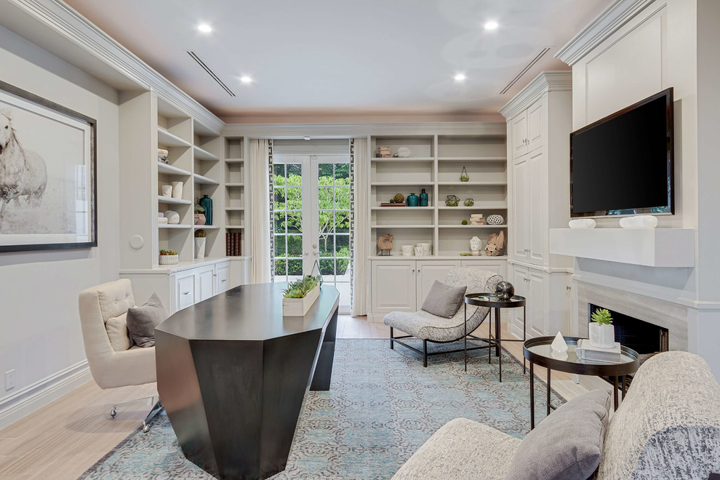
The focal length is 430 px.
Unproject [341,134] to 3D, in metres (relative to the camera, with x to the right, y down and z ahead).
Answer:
(-0.25, -1.44, 5.89)

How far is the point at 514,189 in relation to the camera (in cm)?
522

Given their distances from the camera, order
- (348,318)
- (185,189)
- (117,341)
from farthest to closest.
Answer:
(348,318), (185,189), (117,341)

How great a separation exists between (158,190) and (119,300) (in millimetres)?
1912

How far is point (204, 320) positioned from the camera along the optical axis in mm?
2316

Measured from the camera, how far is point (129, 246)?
12.9 feet

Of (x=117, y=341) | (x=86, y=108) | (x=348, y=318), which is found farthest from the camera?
(x=348, y=318)

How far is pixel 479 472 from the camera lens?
4.58 feet

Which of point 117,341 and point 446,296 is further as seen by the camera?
point 446,296

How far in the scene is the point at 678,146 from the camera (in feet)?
7.62

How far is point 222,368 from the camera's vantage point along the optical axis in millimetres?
1940

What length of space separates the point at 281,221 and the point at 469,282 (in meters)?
3.14

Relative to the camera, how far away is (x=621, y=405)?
1.24 metres

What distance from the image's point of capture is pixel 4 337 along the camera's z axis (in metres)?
2.71

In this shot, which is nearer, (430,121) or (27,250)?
(27,250)

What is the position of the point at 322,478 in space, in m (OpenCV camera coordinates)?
(-0.18, 1.15, 2.08)

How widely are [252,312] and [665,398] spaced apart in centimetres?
205

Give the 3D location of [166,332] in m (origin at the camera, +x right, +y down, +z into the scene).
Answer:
(-0.93, 0.44, 2.08)

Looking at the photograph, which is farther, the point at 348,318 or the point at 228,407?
the point at 348,318

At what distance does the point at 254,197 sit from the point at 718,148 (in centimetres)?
508

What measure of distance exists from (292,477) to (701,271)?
7.46 feet

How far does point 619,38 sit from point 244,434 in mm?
3244

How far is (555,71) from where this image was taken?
405 cm
